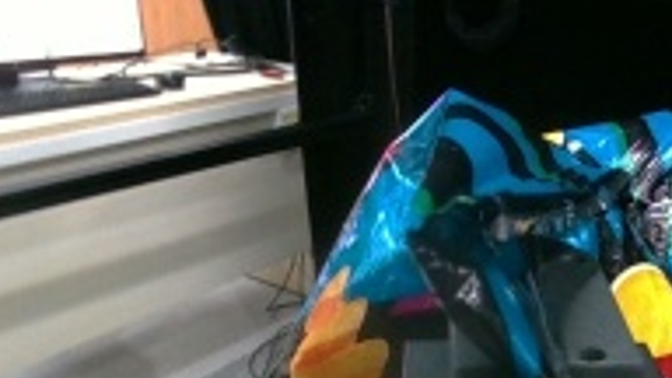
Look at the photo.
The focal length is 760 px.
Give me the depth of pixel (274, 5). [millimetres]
I'd estimate 2298 millimetres.

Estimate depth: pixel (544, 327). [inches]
Its depth is about 3.4 inches.

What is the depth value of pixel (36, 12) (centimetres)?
It's about 183.3 centimetres away.

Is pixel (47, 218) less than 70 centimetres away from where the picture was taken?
No.

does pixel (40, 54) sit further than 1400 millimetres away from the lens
Yes.

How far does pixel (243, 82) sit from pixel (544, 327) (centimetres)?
198.8 centimetres

